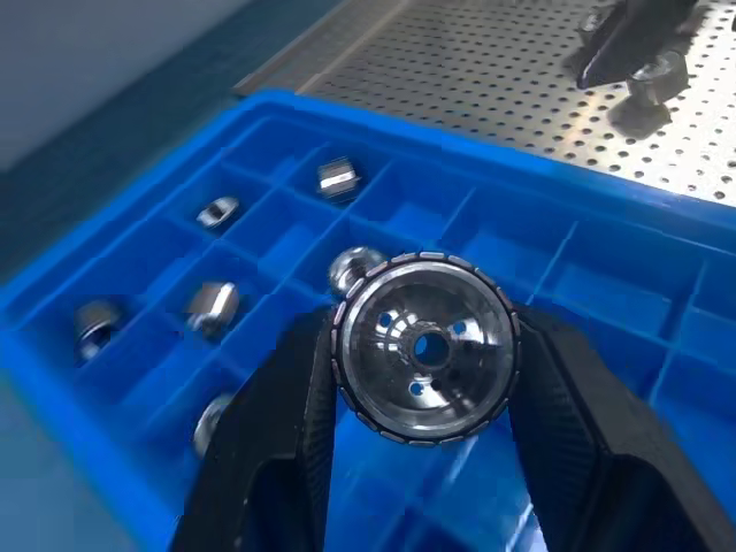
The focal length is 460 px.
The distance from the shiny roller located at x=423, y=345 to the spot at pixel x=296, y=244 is 0.20 metres.
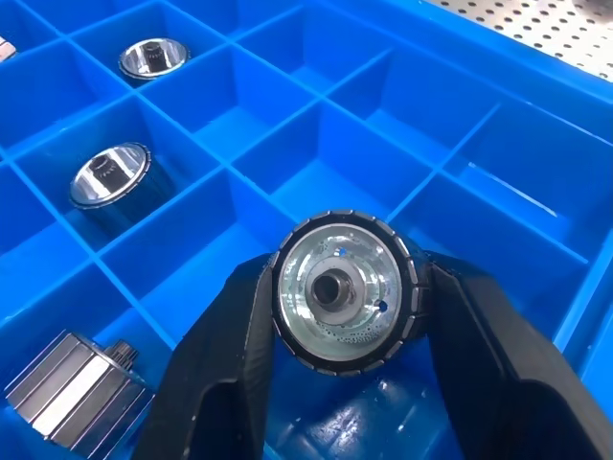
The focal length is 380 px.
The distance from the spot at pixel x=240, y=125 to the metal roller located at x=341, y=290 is 0.13 metres.
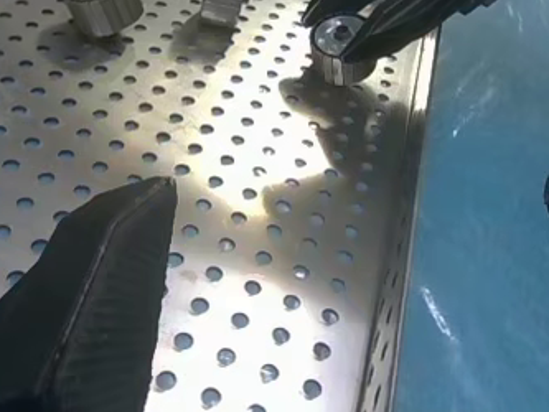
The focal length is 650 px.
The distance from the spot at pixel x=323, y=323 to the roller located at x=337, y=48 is 0.15 metres.
